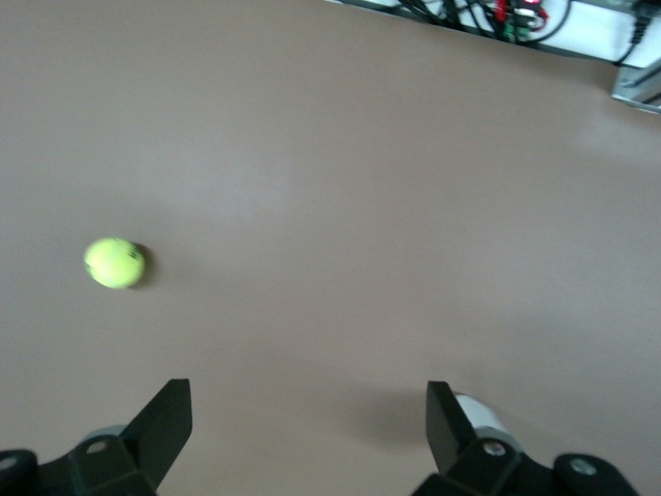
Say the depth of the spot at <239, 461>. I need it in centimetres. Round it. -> 58 centimetres.
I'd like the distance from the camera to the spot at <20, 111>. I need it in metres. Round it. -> 0.60 metres.
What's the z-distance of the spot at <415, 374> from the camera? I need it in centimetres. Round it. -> 55 centimetres.
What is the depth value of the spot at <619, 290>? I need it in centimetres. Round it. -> 52 centimetres.
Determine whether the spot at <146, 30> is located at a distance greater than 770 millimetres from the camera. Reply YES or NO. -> NO.
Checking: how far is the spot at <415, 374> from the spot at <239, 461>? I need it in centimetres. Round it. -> 29 centimetres.
